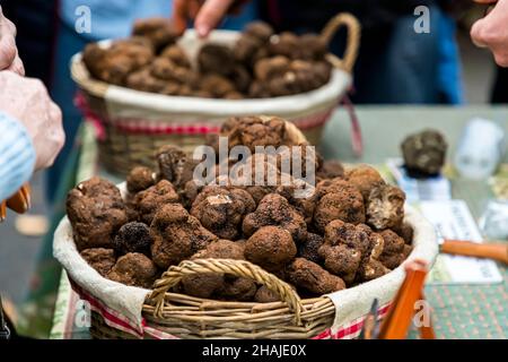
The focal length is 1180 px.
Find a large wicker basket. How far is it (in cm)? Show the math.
Position in the image: (229, 317)
Opposite edges: (80, 296), (432, 259)
Size in pixels = sqrt((432 - 80)^2 + (296 - 259)^2) = 354 px
Actual size ≈ 34.1 cm
Distance from the camera = focal length * actual size / size in pixels = 1180 * 34.1 / 354 = 113.7 cm
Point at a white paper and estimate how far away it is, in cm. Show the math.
Position in the image: (457, 230)
Opposite edges: (439, 201), (473, 283)
Size in pixels = sqrt((473 - 439)^2 + (283 - 201)^2) = 89 px
Actual size ≈ 11.1 cm
Distance from the camera = focal length * actual size / size in pixels = 1180 * 11.1 / 89 = 147.2 cm
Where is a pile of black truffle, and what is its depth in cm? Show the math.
Position in the image: (243, 225)
Opposite edges: (70, 222), (409, 225)
Size in pixels = sqrt((409 - 70)^2 + (225 - 222)^2) = 339 px
Actual size ≈ 34.4 cm
Distance from the camera = focal length * actual size / size in pixels = 1180 * 34.4 / 339 = 119.7 cm
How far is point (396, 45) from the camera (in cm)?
210.1
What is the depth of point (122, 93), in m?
1.580
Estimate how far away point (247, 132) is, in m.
1.290
